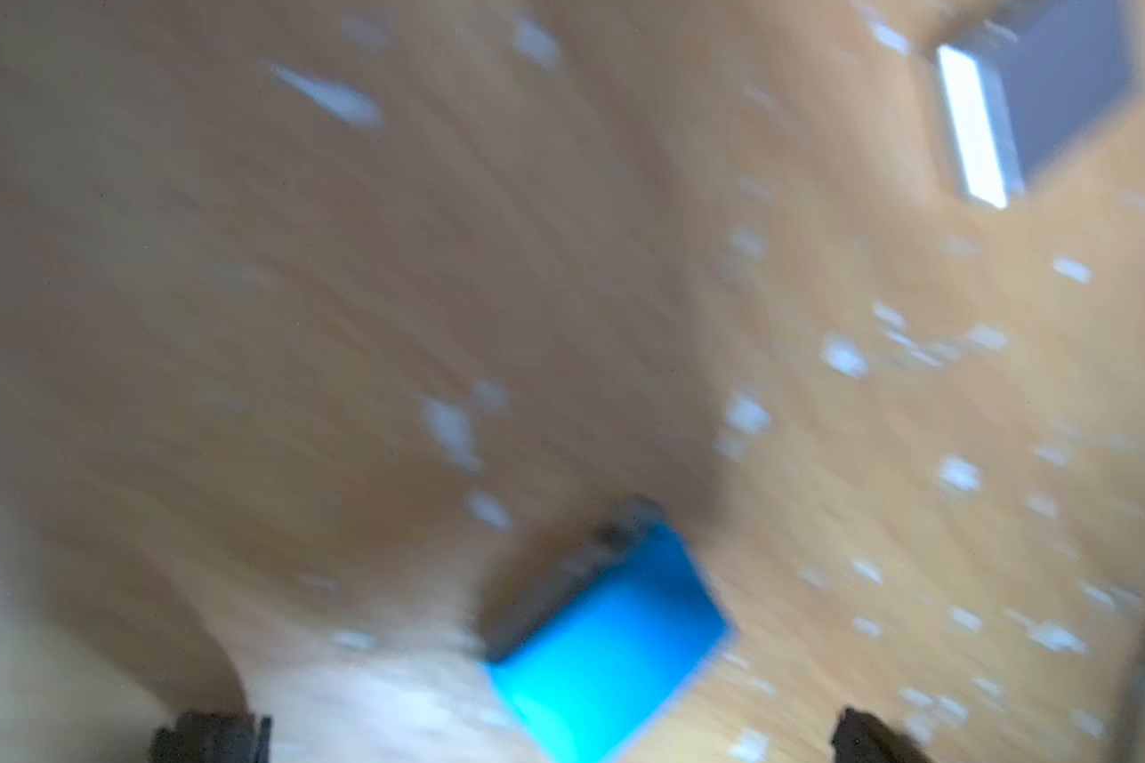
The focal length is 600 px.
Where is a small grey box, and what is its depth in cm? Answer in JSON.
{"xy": [1037, 74], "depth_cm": 11.1}
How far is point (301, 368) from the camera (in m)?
0.090
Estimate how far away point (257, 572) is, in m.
0.095
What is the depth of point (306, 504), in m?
0.095
